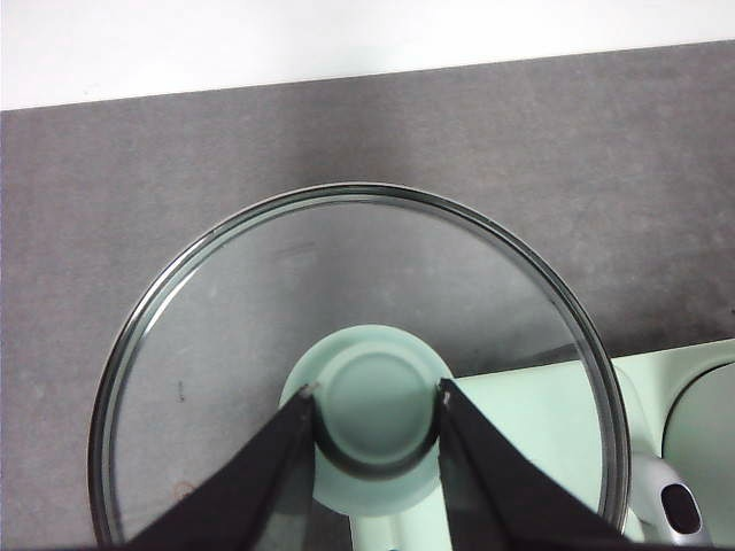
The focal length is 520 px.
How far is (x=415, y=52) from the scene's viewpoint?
50.9 cm

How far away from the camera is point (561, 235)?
0.462 metres

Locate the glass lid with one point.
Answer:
[358, 365]

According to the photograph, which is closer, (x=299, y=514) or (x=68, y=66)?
(x=299, y=514)

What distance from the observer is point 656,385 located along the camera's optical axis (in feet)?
1.178

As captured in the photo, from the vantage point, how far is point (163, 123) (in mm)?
483

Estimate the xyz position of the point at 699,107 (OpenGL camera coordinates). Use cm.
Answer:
(32.1, 16.7, -51.9)

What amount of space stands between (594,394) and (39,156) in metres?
0.494

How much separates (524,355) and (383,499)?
296mm

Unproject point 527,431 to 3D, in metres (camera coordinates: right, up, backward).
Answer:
(0.089, -0.091, -0.306)

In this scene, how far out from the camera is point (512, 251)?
18.2 cm

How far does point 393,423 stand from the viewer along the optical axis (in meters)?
0.112

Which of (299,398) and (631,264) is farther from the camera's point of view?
(631,264)

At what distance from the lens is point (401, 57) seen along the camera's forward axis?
510 mm

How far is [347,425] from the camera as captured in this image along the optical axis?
0.112 m

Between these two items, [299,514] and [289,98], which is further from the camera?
[289,98]

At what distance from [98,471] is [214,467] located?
0.247 meters

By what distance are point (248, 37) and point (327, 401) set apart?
0.425 metres
